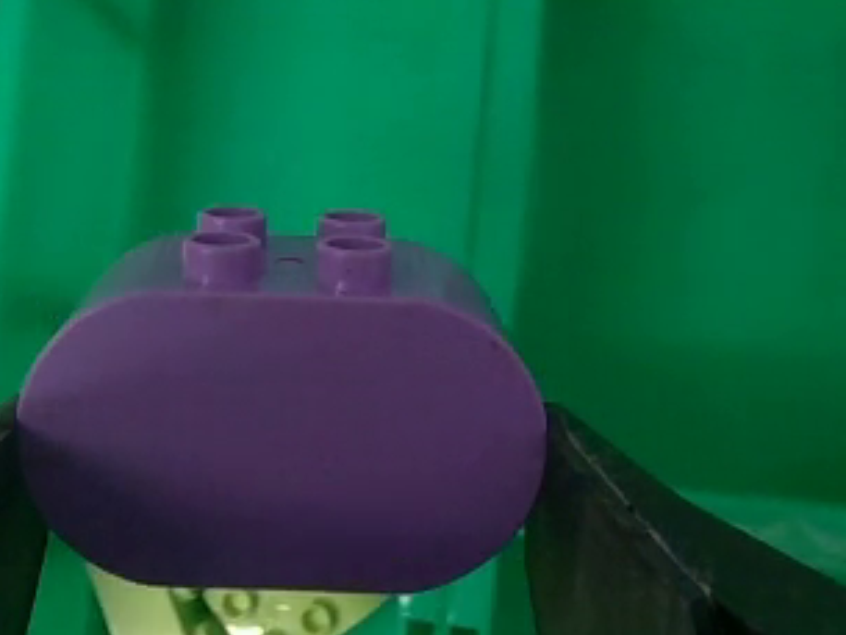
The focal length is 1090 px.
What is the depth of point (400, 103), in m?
0.322
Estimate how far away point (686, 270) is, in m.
0.307
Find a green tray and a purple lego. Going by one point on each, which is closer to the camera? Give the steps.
Green tray: at (791, 137), depth: about 30.5 cm
Purple lego: at (262, 409), depth: about 12.4 cm
Depths: 12.4 < 30.5
Closer: purple lego
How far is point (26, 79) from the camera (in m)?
0.263
